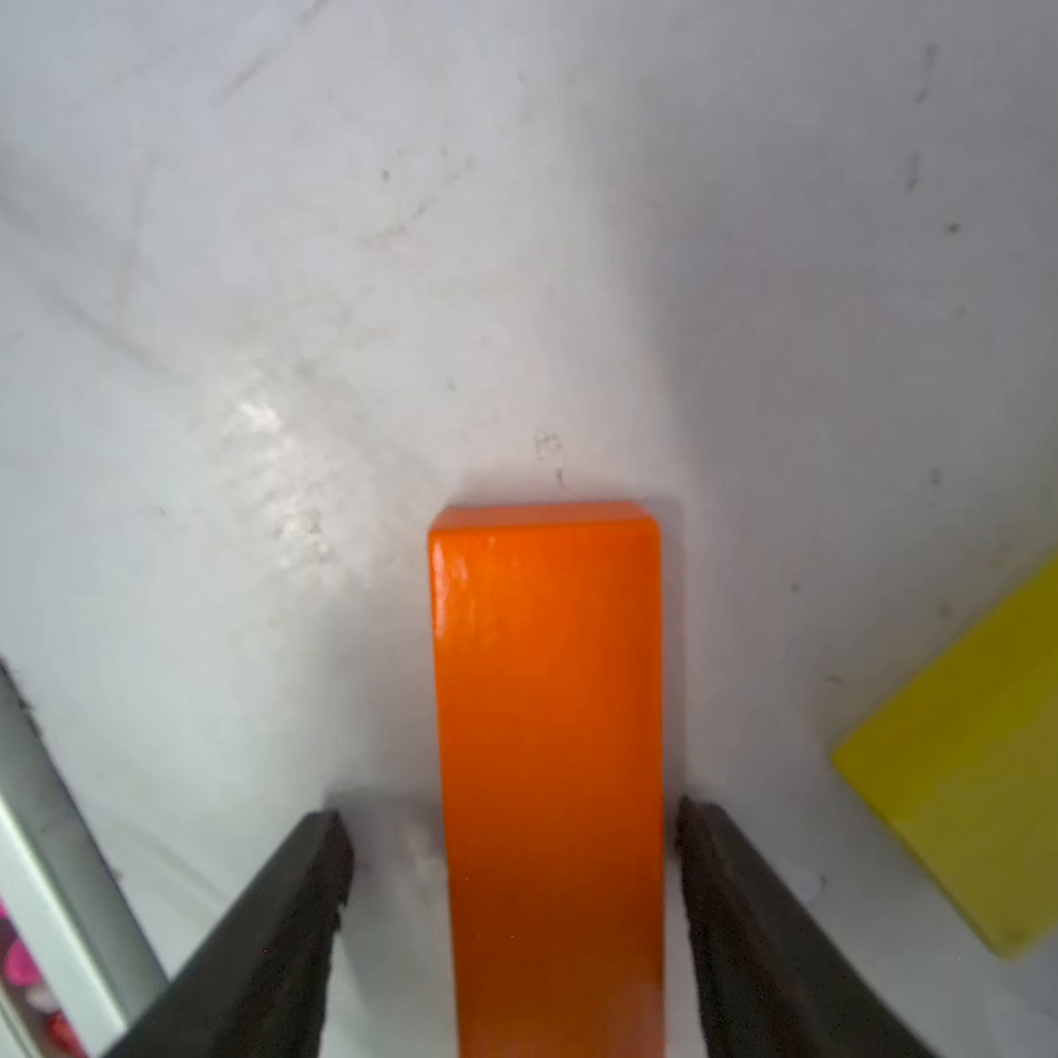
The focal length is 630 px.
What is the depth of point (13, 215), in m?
0.086
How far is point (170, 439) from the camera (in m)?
0.090
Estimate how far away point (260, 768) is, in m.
0.098
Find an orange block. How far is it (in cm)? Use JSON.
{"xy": [545, 578], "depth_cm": 7.5}
